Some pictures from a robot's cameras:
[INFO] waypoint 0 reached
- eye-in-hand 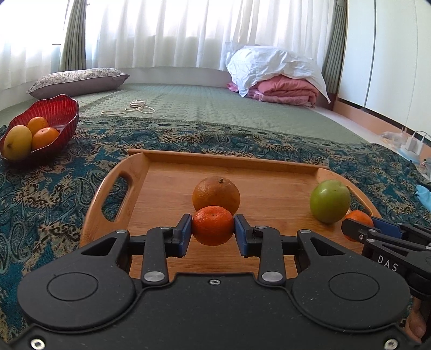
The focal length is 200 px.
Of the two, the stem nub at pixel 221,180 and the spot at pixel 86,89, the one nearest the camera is the stem nub at pixel 221,180.
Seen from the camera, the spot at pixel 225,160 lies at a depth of 33.6 centimeters.
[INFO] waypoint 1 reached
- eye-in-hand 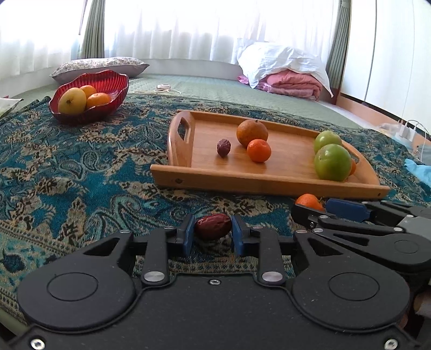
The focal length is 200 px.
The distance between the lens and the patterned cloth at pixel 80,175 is 21.7 centimeters.
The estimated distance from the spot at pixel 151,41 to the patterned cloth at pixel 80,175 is 165.3 centimeters.
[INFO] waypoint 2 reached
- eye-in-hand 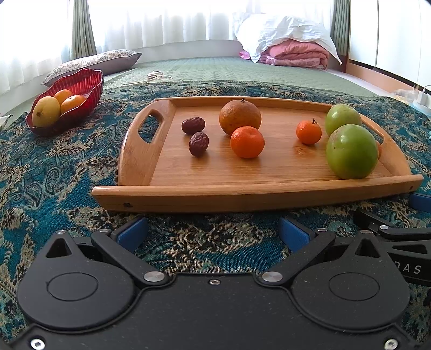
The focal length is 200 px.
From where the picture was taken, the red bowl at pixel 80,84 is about 41.3 centimeters away.
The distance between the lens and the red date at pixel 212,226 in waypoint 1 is 13.9 centimeters.
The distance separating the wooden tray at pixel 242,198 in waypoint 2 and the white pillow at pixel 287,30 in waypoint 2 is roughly 141.3 centimeters.
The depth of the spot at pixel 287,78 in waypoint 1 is 127.2 centimeters.
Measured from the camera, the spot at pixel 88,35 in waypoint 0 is 112.3 centimeters away.
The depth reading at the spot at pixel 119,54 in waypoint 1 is 142.3 centimeters.
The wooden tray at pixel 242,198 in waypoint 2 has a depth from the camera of 14.9 centimeters.
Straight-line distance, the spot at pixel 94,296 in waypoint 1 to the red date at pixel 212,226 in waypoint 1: 10.2 centimeters.
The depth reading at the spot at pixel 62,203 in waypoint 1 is 16.6 centimeters.
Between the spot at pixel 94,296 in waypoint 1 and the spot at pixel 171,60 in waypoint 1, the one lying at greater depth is the spot at pixel 171,60 in waypoint 1.
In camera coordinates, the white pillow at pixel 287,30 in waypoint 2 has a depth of 106.4 centimeters.
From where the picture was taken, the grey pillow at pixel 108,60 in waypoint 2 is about 99.8 centimeters away.
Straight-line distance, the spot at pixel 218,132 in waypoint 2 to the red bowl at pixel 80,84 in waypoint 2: 42.6 centimeters.
